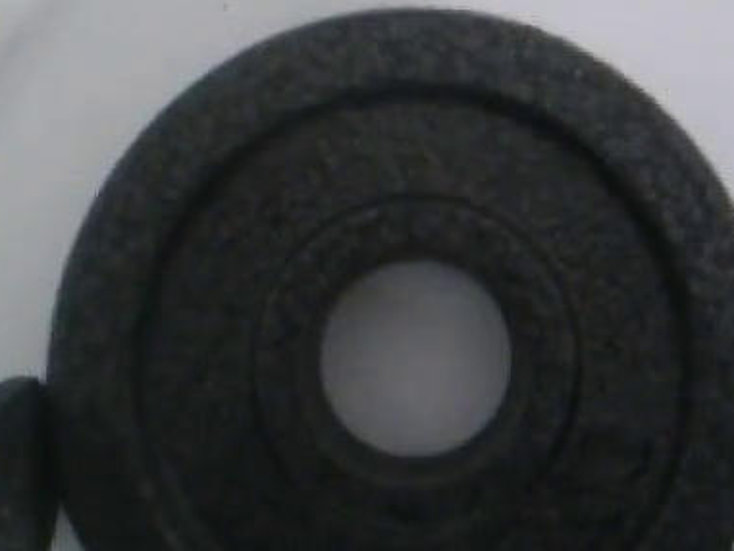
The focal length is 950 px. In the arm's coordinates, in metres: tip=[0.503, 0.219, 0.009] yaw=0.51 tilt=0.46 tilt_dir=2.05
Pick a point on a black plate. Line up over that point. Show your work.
Black plate: at (415, 355)
Going straight down, the gripper lands at: (462, 438)
Offset right in the picture: about -0.006 m
Offset up in the picture: about 0.010 m
Picture right, in the arm's axes = (cos(yaw), sin(yaw)) = (cos(0.51), sin(0.51)) = (0.873, 0.488)
Picture up, in the arm's axes = (-sin(yaw), cos(yaw)) = (-0.488, 0.873)
Move = offset right * picture right + offset up * picture up = -0.006 * (0.873, 0.488) + 0.010 * (-0.488, 0.873) = (-0.010, 0.006) m
Goal = tip + move = (0.503, 0.219) + (-0.010, 0.006) = (0.493, 0.225) m
Length of the move = sqrt((-0.010)^2 + 0.006^2) = 0.012 m
Lined up before the move (within 0.02 m)? 0.012 < 0.02, so yes
